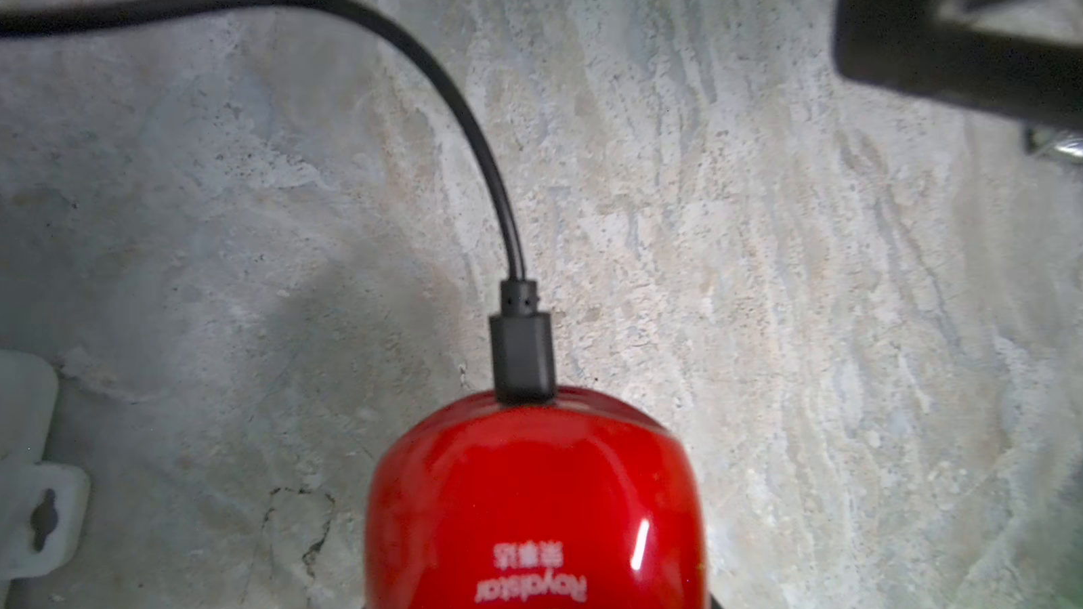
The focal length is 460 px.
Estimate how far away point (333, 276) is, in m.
0.15
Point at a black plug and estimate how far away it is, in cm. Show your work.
Pixel: (521, 327)
Edge pixels: (491, 344), (551, 339)
Size in pixels = √((551 - 491)² + (344 - 339)²) = 60 px
Real size ≈ 1.1 cm
Depth = focal length · real size / size in pixels = 460 · 1.1 / 60 = 8.4 cm
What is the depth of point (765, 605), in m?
0.17
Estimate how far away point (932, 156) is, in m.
0.20
